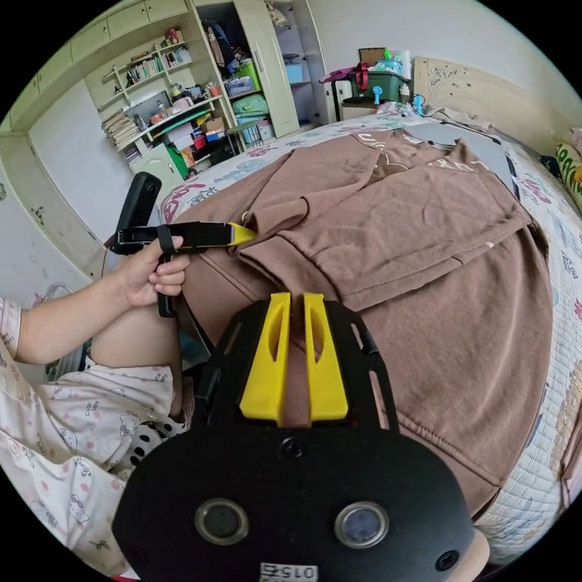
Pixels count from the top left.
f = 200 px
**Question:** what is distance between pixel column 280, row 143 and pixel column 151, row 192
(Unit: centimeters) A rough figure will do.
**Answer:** 71 cm.

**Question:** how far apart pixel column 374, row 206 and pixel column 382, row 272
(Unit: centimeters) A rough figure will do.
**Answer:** 14 cm.

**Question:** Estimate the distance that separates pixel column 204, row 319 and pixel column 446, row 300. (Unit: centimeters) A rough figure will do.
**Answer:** 27 cm.

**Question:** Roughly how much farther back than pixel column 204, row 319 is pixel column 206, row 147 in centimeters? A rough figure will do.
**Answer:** 197 cm.

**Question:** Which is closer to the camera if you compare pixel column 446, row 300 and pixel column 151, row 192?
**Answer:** Pixel column 446, row 300.

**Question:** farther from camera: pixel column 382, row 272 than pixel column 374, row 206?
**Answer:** No.

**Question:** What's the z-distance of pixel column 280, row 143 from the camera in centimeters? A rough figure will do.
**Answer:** 71 cm.

